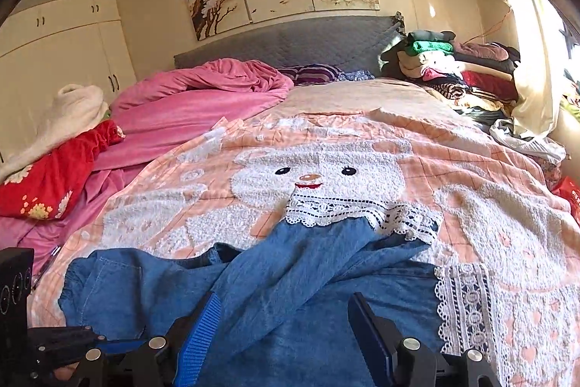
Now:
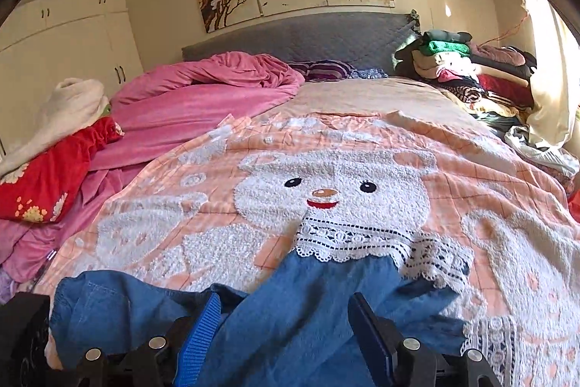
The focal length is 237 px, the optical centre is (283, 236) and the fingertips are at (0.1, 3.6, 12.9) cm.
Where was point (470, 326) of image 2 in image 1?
[441, 270]
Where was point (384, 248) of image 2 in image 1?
[360, 212]
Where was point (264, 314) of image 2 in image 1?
[260, 261]
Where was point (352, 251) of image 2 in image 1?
[334, 217]
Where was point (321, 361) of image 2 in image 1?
[308, 295]
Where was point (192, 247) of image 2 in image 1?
[195, 226]
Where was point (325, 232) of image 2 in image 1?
[310, 205]
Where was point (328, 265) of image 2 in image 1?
[313, 229]
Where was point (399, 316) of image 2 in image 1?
[374, 260]
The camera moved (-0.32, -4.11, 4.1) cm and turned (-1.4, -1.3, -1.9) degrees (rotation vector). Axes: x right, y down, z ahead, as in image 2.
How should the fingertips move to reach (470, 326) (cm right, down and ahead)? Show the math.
Same point in image 1: (441, 270)
Lens distortion: too large to triangulate
Estimated depth ≈ 13.6 cm
Right of the camera ≈ 15.1 cm
Down from the camera ≈ 7.3 cm
Offset = (right, down, depth) - fingertips = (15.1, 7.3, 13.6) - (0.1, 3.6, 12.9) = (15.0, 3.7, 0.7) cm
Between the fingers? no
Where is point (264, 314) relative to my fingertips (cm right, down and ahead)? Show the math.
Same point in image 1: (260, 261)
Lens distortion: small
With the camera's turn undone = (260, 261) rotated by (1.4, 1.3, 1.9) degrees = (265, 254)
Shift in y = 254 - 314 = -60 px
Pixels from centre = 254 - 236 = 18 px
Depth = (focal length × move down - pixels from centre × move ahead) / shift = (237 × (-4.11) - 18 × 4.1) / (-60) = (-974.07 - 73.8) / (-60) = -1047.87 / (-60) = 17.5 cm
Right of the camera ≈ -1.4 cm
Down from the camera ≈ 6.0 cm
Offset = (right, down, depth) - fingertips = (-1.4, 6.0, 17.5) - (0.1, 3.6, 12.9) = (-1.5, 2.4, 4.6) cm
Between the fingers? no
